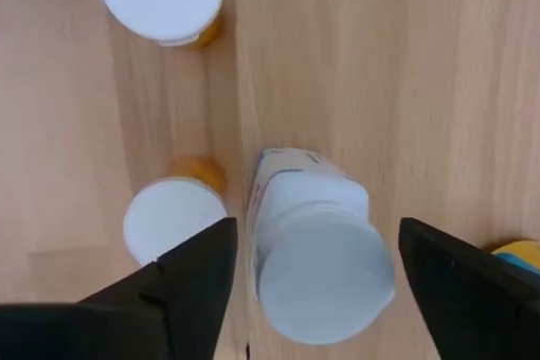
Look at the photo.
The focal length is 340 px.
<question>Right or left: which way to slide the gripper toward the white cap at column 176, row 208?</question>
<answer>Left</answer>
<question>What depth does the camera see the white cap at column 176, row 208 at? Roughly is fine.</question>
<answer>15 centimetres</answer>
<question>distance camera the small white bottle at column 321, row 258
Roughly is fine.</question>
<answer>9 centimetres</answer>
